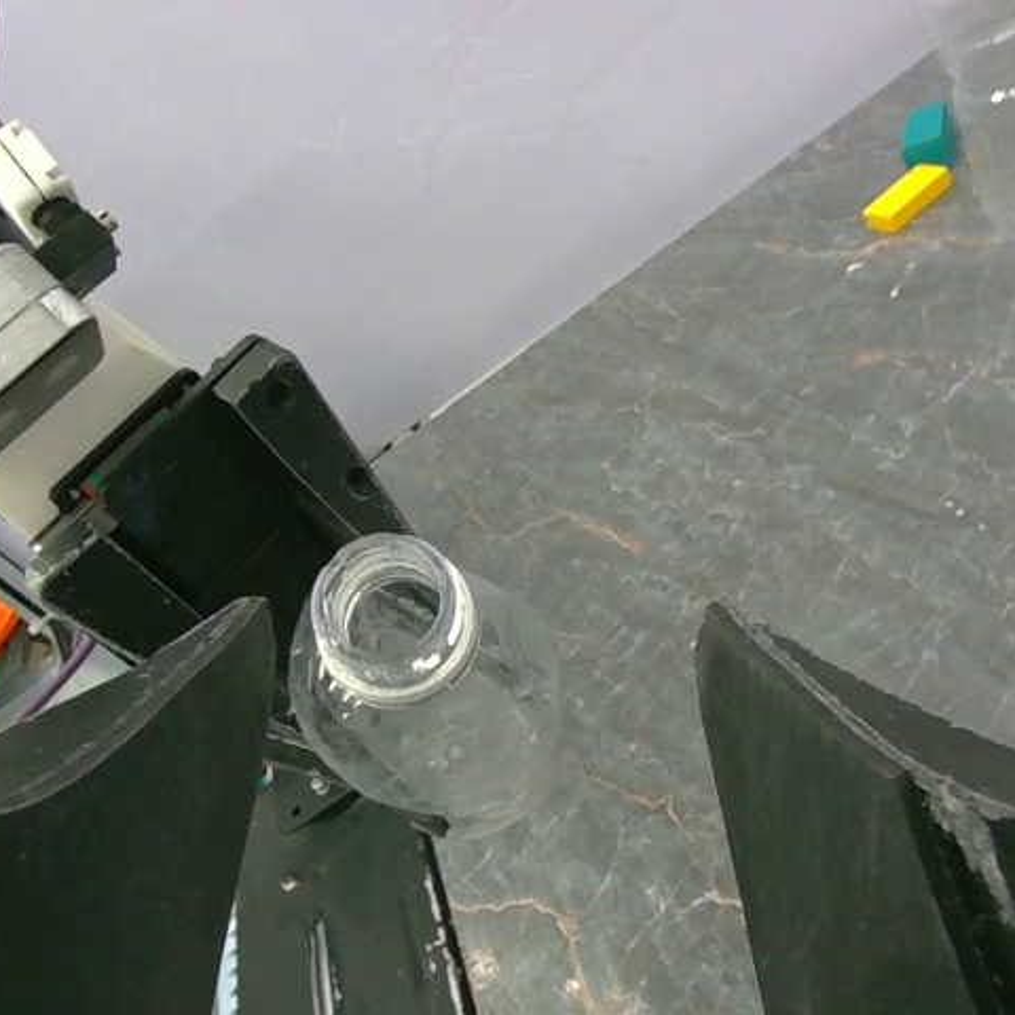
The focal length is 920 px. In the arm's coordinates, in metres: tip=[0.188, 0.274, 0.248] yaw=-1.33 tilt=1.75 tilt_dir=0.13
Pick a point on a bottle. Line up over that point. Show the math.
Bottle: at (1011, 43)
Where the gripper would land: below the picture
Gap right in the picture ≈ 0.218 m
Gap up in the picture ≈ 0.369 m
Picture right, in the arm's axes = (cos(yaw), sin(yaw)) = (cos(-1.33), sin(-1.33)) = (0.238, -0.971)
Picture up, in the arm's axes = (-sin(yaw), cos(yaw)) = (0.971, 0.238)
Move = gap right × picture right + gap up × picture up = 0.218 × (0.238, -0.971) + 0.369 × (0.971, 0.238) = (0.410, -0.124) m
Goal = tip + move = (0.188, 0.274) + (0.410, -0.124) = (0.598, 0.150) m
Distance to move = √(0.410² + (-0.124)²) = 0.428 m
Lined up already (within 0.02 m)? 0.428 ≥ 0.02, so no
